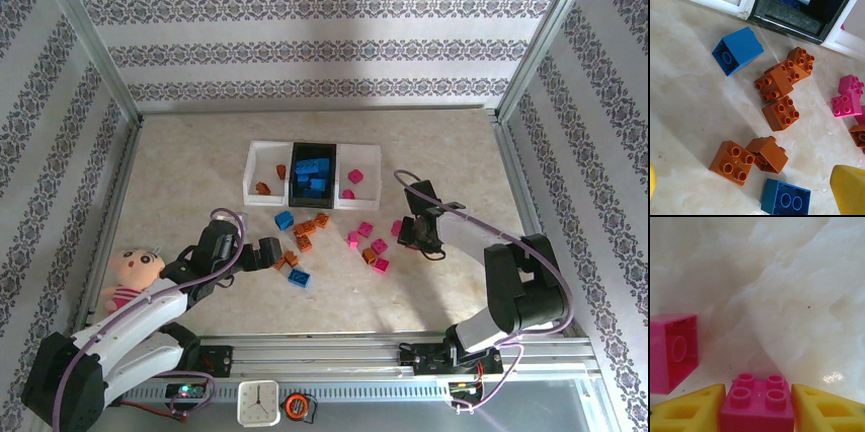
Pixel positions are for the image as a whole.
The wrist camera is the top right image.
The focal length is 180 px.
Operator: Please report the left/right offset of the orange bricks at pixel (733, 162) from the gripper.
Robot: 9 mm to the left.
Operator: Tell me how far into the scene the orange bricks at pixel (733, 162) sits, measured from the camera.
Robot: Approximately 162 mm.
